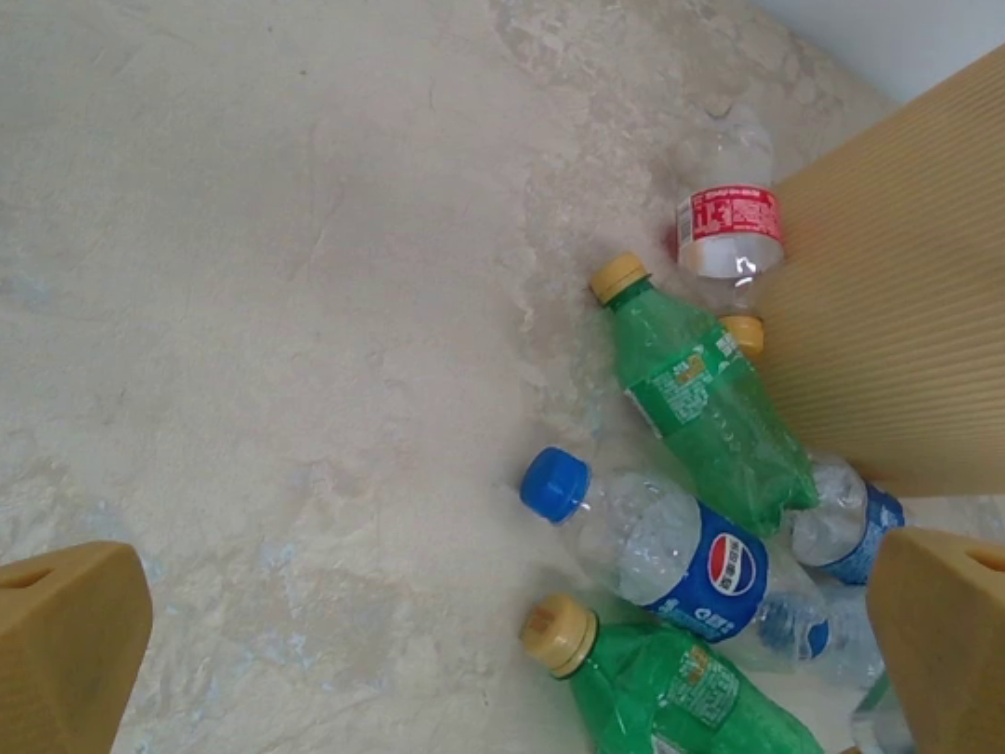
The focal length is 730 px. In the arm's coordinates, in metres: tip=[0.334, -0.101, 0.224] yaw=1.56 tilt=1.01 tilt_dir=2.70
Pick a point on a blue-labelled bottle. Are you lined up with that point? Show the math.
Blue-labelled bottle: pixel (680, 553)
Spot straight below the gripper: (170, 602)
Offset right in the picture ≈ 0.196 m
Offset up in the picture ≈ 0.023 m
Picture right, in the arm's axes = (cos(yaw), sin(yaw)) = (cos(1.56), sin(1.56)) = (0.011, 1.000)
Picture up, in the arm's axes = (-sin(yaw), cos(yaw)) = (-1.000, 0.011)
Move = offset right × picture right + offset up × picture up = 0.196 × (0.011, 1.000) + 0.023 × (-1.000, 0.011) = (-0.021, 0.196) m
New position = tip + move = (0.334, -0.101) + (-0.021, 0.196) = (0.313, 0.095) m
Distance to move = √((-0.021)² + 0.196²) = 0.197 m
Lined up (within 0.02 m)? 0.197 ≥ 0.02, so no
